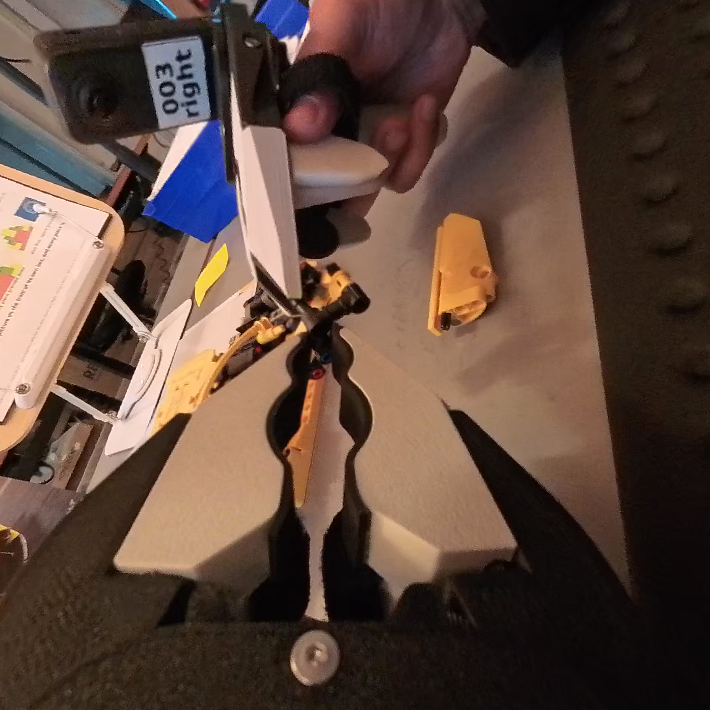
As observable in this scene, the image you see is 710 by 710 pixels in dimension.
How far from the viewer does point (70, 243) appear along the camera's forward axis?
0.476 meters

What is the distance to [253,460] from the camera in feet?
0.262

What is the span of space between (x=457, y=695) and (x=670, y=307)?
12.5 cm

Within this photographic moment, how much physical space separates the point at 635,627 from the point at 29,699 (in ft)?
0.258

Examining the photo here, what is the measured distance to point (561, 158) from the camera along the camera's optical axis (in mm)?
210

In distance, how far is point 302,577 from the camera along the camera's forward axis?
0.203m

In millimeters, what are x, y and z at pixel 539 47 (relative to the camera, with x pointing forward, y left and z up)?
(263, -106, 181)

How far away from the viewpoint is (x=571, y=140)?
210 millimetres

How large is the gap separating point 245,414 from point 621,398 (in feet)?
0.363

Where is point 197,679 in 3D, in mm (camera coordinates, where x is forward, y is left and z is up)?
(45, 19, -38)

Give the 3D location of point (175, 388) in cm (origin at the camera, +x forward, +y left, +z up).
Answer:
(26.4, 12.3, -2.4)

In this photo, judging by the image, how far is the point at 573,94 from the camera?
20.3cm

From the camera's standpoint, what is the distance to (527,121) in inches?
9.41

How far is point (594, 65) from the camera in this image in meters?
0.197

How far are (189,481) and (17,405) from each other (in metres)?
0.454

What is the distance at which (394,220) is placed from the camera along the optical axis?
291 millimetres

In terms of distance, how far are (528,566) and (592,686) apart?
16 millimetres
